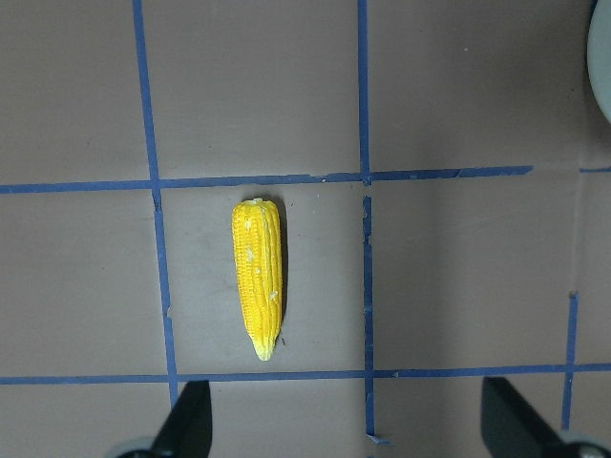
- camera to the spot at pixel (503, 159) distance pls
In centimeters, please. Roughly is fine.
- 49 centimeters
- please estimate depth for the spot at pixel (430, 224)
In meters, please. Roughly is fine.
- 0.50 meters
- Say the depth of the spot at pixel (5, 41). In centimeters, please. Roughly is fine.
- 48 centimeters
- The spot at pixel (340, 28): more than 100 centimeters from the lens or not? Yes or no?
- no
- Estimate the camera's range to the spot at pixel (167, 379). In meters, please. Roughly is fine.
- 0.54 meters
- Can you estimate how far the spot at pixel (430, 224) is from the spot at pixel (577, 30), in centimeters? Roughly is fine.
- 25 centimeters
